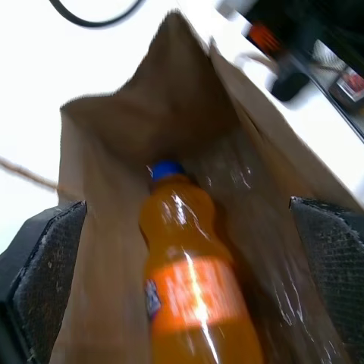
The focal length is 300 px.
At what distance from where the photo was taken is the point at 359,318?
2.77 inches

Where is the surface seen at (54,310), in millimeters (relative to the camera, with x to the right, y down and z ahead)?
(-31, 31, 70)

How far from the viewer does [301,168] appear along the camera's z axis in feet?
0.350

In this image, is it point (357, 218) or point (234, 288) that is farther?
point (234, 288)

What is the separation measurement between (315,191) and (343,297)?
38 mm

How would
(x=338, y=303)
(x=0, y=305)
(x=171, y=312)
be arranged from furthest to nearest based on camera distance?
(x=171, y=312)
(x=338, y=303)
(x=0, y=305)

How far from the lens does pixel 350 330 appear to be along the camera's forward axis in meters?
0.073

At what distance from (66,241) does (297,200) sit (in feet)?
0.238

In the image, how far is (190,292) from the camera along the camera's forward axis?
15.7cm

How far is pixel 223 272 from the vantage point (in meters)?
0.168

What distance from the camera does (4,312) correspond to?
0.054 metres

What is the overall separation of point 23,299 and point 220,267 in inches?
4.99

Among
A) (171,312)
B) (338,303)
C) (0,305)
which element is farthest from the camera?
(171,312)

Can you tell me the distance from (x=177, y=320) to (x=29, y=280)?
10.9 cm

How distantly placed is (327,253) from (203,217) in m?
0.109

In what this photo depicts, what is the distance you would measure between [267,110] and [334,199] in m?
0.040

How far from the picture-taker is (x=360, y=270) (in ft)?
0.231

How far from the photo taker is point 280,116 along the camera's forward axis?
0.113 meters

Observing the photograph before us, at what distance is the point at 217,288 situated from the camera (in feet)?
0.526

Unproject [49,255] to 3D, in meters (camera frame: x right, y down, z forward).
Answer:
(-0.031, 0.017, 0.068)

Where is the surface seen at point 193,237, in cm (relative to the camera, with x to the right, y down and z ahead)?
(0.7, 3.3, 17.9)

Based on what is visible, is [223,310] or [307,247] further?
[223,310]
